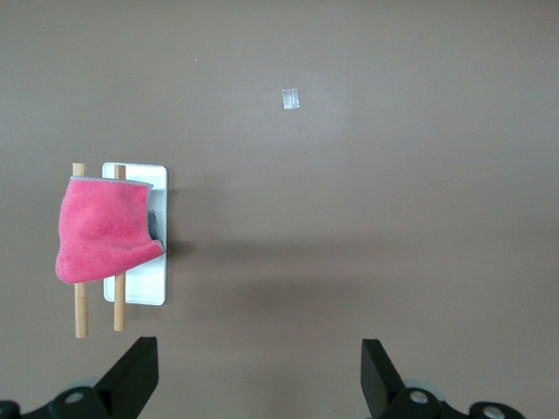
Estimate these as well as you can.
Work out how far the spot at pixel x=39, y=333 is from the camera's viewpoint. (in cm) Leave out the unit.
61.6
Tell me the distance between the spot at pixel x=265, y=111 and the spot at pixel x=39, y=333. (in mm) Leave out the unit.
561
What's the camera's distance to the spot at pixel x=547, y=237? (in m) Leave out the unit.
0.560
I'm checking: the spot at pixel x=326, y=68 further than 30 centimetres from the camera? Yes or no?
yes
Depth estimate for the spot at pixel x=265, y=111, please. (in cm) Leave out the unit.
55.1
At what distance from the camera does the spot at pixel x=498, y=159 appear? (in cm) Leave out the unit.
54.7
